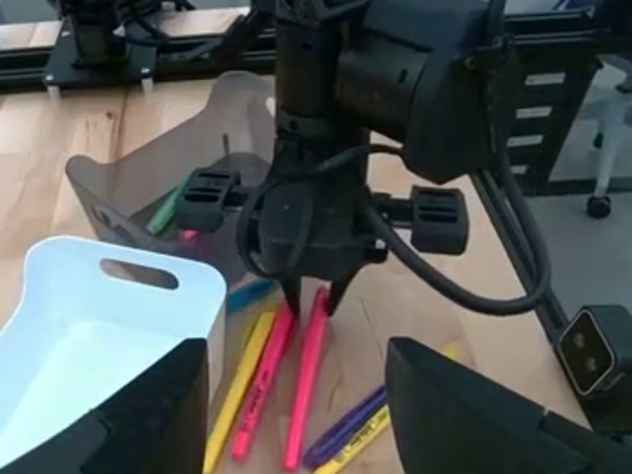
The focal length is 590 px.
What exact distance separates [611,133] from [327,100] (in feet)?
5.908

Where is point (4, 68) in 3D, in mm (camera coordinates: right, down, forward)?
(-378, -206, 682)

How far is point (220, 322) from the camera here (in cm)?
35.4

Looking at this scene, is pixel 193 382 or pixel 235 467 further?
pixel 235 467

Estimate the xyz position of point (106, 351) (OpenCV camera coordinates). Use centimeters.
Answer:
(-15.1, 8.2, 40.7)

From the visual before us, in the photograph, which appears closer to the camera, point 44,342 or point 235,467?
point 235,467

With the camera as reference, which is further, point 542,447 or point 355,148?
point 355,148

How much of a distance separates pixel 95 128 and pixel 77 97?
0.073m

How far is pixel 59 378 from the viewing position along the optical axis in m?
0.388

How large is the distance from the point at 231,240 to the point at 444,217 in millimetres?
154

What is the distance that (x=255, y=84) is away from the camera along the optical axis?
53.3 cm

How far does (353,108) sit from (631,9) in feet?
1.846

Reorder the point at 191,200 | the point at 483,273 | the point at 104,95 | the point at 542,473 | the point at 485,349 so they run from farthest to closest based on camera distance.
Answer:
the point at 104,95
the point at 483,273
the point at 485,349
the point at 191,200
the point at 542,473

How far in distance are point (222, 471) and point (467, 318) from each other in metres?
0.212

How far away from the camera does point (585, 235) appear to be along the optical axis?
1718 millimetres

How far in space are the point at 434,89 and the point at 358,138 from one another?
81 millimetres

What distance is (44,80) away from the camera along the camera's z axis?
63.8 cm

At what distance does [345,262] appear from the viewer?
0.320 m

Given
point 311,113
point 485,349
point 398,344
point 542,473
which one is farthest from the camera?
point 485,349

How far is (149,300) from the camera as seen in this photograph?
402mm

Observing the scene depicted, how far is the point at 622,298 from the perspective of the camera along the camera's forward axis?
5.125 ft

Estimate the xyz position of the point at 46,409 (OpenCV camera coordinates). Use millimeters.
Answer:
(-181, 116, 371)

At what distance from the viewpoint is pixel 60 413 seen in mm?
369
